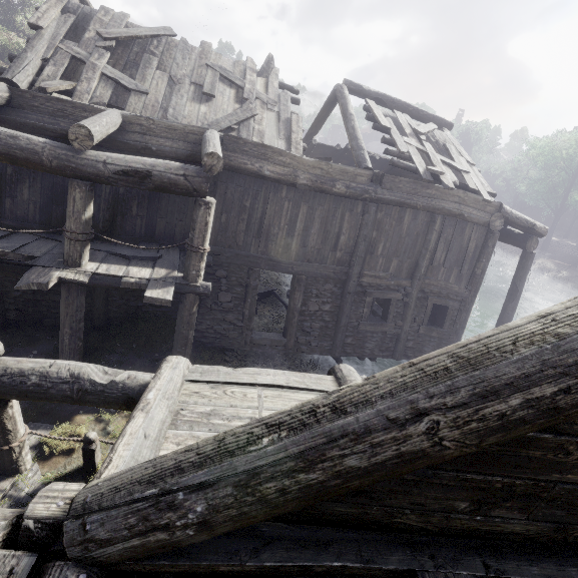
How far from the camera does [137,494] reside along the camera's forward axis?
1.58 metres

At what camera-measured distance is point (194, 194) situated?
20.9 feet

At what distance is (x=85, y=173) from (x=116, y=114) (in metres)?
2.42

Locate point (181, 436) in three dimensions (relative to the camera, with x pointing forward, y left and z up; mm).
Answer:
(2793, 962, -1320)

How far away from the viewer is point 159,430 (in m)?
2.71

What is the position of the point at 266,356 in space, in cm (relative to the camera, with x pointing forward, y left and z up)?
(1130, 80, -240)

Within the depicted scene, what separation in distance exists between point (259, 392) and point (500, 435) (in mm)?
2709

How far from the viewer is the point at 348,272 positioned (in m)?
10.3

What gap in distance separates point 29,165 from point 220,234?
14.2ft

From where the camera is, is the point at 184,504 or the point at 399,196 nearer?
the point at 184,504

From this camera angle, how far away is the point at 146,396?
3.10 meters

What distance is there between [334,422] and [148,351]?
7.90 meters

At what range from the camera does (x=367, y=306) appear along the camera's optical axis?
10.9 metres

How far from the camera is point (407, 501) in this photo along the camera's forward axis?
6.24 ft

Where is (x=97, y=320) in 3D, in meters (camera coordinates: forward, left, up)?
(8.73, 5.35, -0.88)

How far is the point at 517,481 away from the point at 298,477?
139 centimetres

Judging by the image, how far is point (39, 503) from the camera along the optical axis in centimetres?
178

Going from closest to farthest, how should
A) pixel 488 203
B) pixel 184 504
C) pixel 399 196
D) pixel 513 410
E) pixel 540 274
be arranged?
1. pixel 513 410
2. pixel 184 504
3. pixel 399 196
4. pixel 488 203
5. pixel 540 274

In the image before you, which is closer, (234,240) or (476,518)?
(476,518)

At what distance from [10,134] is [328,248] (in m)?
7.59

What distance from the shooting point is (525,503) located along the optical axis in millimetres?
1956

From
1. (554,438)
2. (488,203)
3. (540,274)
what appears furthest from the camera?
(540,274)
